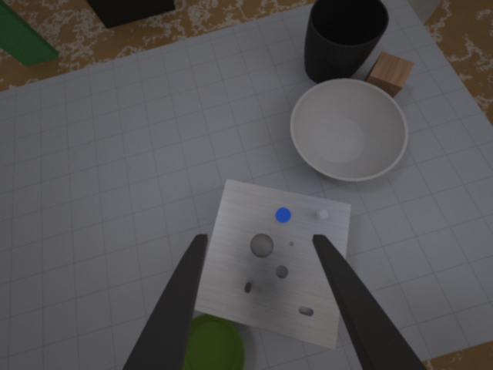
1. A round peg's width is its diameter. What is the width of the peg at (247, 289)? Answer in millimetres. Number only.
6
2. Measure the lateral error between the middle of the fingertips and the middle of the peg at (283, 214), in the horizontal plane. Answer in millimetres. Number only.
36
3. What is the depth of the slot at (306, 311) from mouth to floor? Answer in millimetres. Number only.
9
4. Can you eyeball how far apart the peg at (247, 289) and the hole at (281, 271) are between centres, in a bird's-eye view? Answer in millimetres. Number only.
39
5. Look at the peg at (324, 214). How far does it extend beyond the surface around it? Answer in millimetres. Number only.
13
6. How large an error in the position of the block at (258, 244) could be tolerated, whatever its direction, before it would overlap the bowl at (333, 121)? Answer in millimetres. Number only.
31
